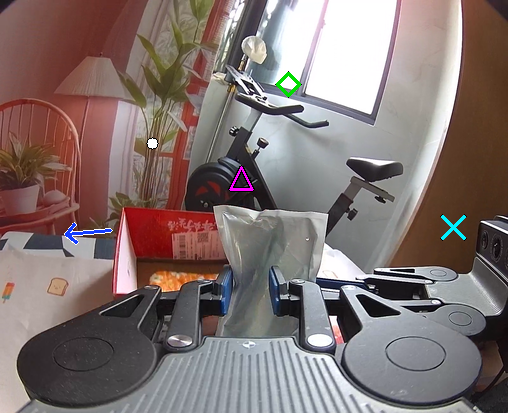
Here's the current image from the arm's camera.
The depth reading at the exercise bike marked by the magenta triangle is 1177 millimetres.
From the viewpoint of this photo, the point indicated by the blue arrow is 636 millimetres away.
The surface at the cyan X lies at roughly 469 millimetres from the camera.
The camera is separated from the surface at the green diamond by 1386 millimetres.
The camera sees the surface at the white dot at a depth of 797 millimetres.
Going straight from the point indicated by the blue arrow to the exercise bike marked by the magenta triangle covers 838 millimetres.
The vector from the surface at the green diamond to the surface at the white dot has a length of 1036 millimetres.
